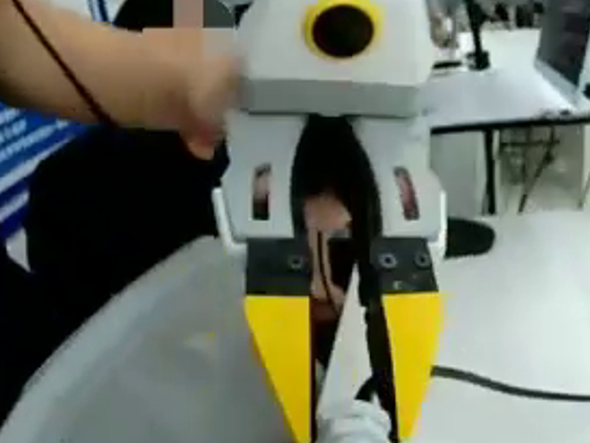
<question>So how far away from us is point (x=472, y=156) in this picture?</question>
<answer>5.9 ft.</answer>
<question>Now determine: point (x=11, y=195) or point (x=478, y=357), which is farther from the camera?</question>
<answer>Point (x=11, y=195).</answer>
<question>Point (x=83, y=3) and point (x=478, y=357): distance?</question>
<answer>5.9 ft.</answer>
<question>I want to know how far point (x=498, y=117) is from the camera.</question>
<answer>1.8 ft.</answer>
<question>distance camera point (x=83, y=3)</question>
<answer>4.9 ft.</answer>
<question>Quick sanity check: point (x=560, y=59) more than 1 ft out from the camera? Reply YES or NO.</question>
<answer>YES.</answer>
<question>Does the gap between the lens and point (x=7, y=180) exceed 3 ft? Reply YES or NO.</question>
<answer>YES.</answer>
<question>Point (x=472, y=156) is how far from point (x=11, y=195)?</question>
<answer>5.7 ft.</answer>
